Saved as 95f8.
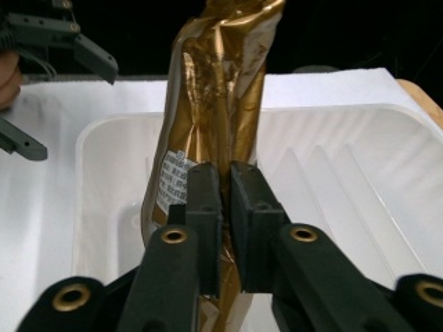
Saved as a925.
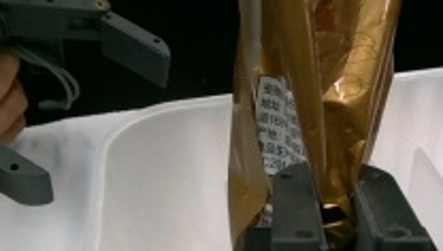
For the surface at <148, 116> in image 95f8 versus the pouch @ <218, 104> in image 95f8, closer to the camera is the pouch @ <218, 104> in image 95f8.
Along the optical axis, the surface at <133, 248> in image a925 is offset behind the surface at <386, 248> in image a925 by 3.5 inches.
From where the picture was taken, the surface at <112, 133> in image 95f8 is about 7.3 inches away.
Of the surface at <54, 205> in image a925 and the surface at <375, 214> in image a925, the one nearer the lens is the surface at <375, 214> in image a925.
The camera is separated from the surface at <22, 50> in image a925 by 10.1 inches.
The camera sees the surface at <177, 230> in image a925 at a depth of 7.5 inches.
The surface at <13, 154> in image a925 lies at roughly 7.3 inches from the camera.
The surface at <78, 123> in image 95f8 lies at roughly 11.5 inches from the camera.
